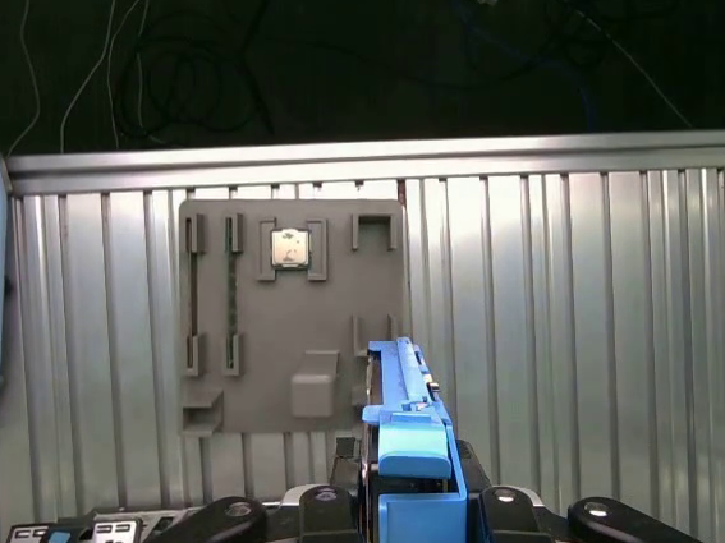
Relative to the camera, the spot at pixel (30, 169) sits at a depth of 0.48 m.
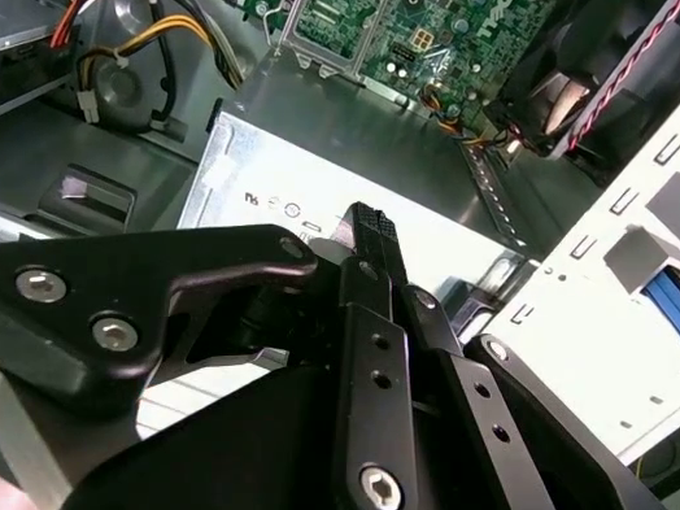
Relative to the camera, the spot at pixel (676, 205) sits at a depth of 0.34 m.
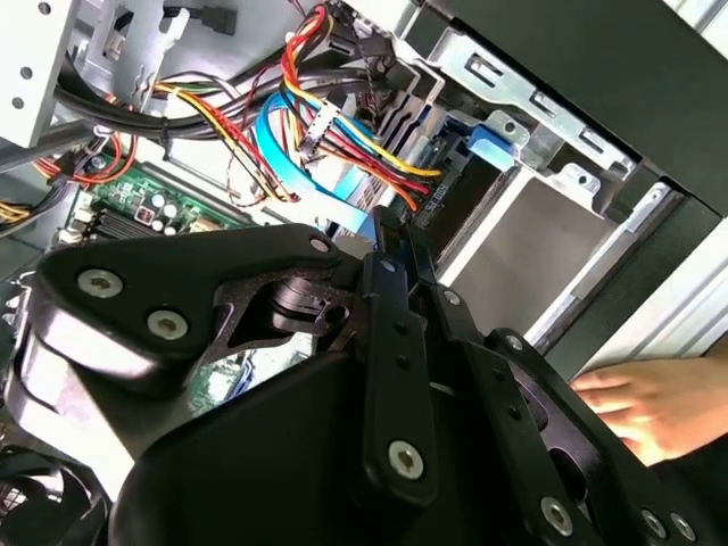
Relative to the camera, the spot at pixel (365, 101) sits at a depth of 0.28 m.
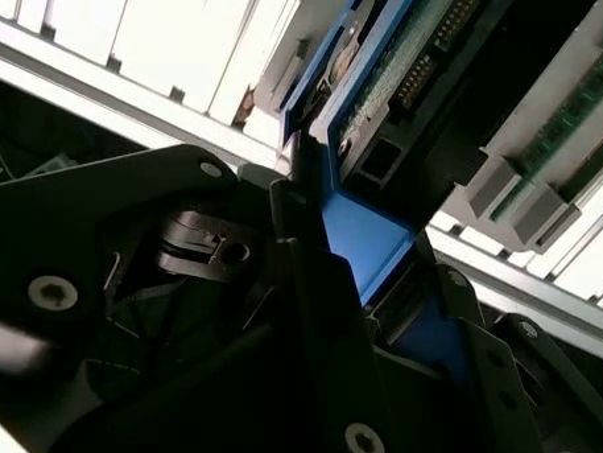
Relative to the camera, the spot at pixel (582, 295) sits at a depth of 0.37 m.
